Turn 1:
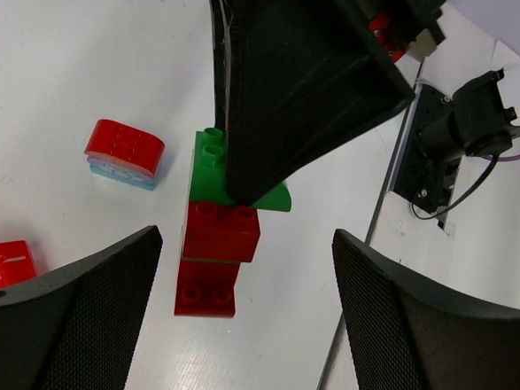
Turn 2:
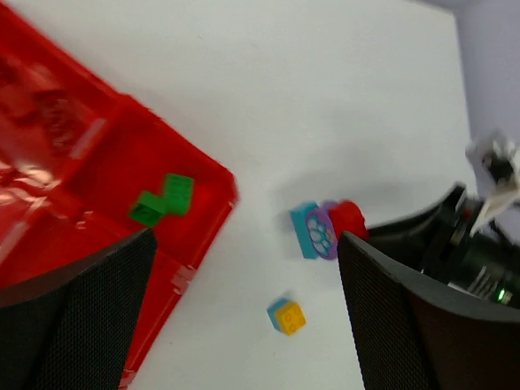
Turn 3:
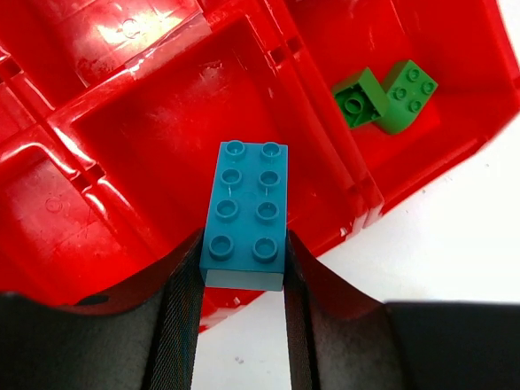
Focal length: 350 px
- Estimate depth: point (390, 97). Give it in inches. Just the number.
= 9.9
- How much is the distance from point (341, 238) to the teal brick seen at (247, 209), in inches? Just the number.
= 5.4
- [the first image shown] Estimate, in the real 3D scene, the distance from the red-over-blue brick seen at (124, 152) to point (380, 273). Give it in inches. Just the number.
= 10.0
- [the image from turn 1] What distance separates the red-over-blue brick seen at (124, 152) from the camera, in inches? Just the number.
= 11.6
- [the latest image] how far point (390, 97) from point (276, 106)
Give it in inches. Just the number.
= 3.6
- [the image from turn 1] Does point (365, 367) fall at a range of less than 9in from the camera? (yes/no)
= Yes
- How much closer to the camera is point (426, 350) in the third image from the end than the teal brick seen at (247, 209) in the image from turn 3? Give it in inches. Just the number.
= 2.7
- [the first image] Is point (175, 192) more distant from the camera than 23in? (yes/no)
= No
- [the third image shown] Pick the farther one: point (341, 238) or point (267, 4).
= point (341, 238)
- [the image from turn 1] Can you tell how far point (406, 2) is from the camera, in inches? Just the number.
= 3.9
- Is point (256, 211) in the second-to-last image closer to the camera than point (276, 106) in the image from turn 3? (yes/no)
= No
